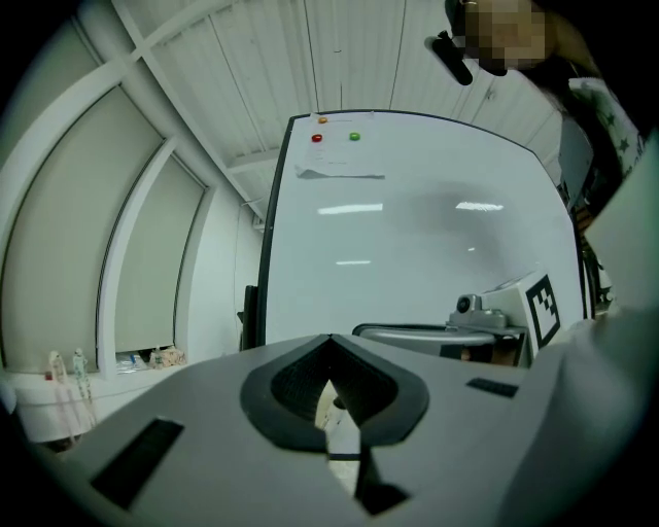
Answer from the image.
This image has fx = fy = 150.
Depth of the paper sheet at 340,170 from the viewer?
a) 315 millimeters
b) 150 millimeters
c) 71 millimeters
a
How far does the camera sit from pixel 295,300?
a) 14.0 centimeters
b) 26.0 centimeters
b
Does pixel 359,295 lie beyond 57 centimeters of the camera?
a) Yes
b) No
b
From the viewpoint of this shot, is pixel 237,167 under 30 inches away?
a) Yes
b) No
b
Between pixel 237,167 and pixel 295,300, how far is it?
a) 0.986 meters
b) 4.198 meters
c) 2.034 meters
c
